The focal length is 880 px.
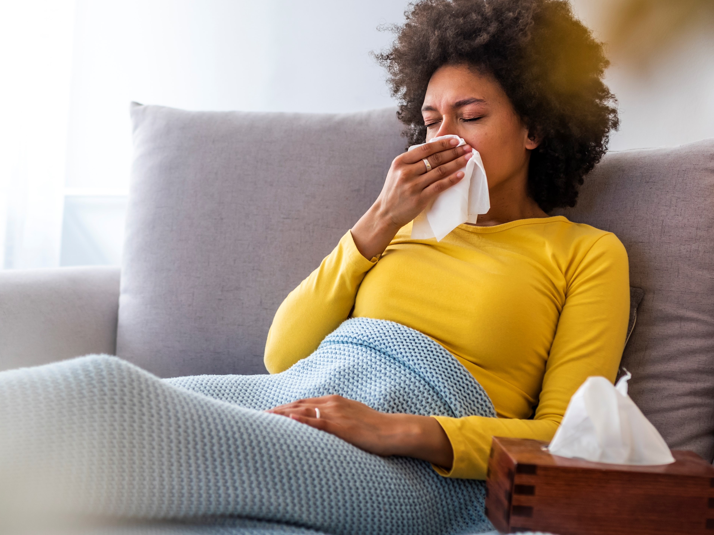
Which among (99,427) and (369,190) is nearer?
(99,427)

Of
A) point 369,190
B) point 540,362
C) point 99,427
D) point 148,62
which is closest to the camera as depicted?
point 99,427

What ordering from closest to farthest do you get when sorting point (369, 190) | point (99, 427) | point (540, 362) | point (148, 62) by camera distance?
point (99, 427) < point (540, 362) < point (369, 190) < point (148, 62)

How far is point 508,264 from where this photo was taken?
1300 mm

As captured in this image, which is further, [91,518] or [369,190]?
[369,190]

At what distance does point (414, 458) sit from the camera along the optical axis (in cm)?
105

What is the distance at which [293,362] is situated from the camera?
1386 millimetres

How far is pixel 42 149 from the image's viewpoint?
2.56 metres

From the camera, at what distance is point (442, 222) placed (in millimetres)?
1290

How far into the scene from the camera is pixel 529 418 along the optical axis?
1.28 m

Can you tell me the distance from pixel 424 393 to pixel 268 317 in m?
0.49

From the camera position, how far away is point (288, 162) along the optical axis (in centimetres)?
160

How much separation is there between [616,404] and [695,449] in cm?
56

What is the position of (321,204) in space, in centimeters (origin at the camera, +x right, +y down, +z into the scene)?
(-6, -11, 159)

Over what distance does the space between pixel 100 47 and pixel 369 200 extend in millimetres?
1373

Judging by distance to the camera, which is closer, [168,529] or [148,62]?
[168,529]

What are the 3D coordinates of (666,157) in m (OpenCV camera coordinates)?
(0.46, -0.16, 1.37)

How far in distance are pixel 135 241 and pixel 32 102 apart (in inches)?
44.8

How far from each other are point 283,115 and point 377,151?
0.20 metres

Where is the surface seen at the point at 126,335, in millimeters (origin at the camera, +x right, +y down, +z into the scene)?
(-433, 128, 1615)

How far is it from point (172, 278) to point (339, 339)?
1.47 feet

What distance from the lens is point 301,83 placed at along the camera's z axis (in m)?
2.20

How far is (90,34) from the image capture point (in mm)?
2585
